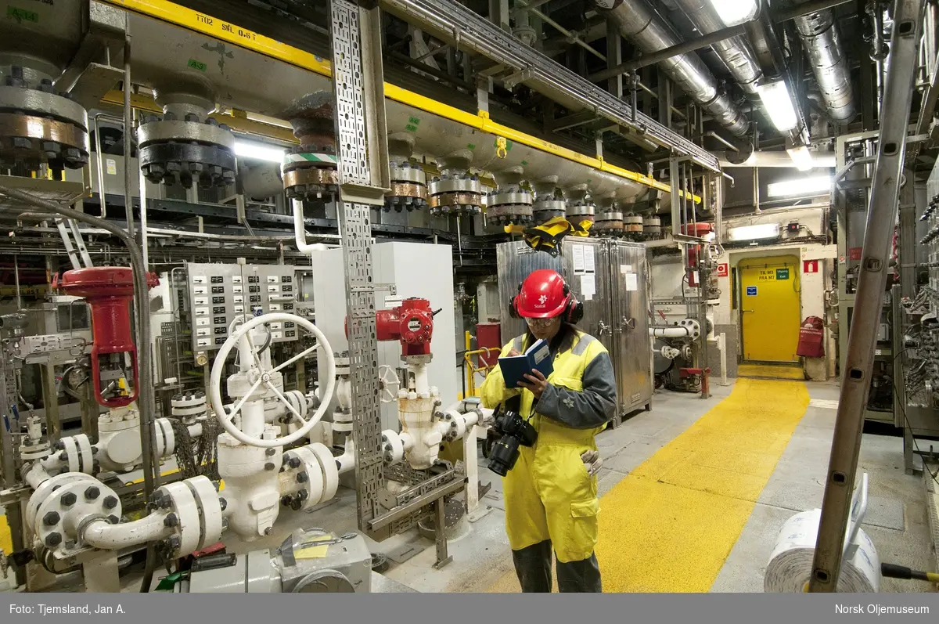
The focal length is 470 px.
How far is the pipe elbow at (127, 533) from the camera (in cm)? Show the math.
Opposite edges: (79, 537), (176, 525)
True span ≈ 36.8 cm
Apparent span = √((176 − 79)² + (537 − 525)²) = 98 px
Distance = focal length × true span / apparent span = 470 × 36.8 / 98 = 176.5 cm
